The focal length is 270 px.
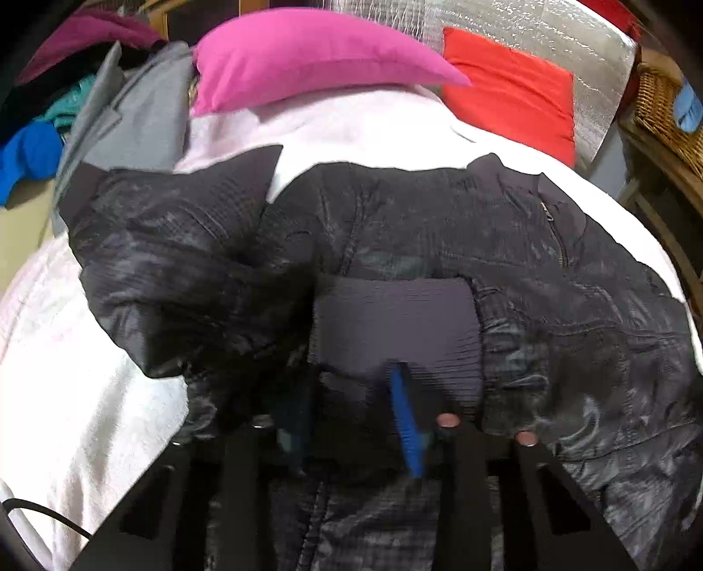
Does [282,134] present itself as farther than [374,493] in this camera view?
Yes

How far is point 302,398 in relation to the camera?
0.090 m

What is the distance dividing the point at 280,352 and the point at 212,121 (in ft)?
1.411

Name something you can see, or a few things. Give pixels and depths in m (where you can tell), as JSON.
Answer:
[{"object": "white bedspread", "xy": [79, 395]}, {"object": "black quilted jacket", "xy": [505, 245], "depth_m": 0.180}, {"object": "ribbed cuff", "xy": [395, 325], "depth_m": 0.134}, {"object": "pink pillow", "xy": [307, 52]}]

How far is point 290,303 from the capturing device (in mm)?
125

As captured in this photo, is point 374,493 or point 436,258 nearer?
point 374,493

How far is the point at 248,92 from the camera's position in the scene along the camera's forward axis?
223mm

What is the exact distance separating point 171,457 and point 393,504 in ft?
0.284

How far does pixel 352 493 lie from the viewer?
3.61 inches

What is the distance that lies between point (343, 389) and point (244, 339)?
5.0cm

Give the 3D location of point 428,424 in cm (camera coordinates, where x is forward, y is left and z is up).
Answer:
(7.8, -2.5, -4.0)

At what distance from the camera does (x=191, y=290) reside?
0.097 m

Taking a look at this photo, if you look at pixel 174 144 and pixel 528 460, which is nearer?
pixel 528 460

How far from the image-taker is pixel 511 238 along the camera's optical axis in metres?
0.185

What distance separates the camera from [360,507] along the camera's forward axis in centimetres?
8.8

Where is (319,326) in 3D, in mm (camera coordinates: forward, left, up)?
(130, 15, -12)

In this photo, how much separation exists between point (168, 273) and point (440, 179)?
0.236m

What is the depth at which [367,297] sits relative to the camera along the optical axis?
0.140 m
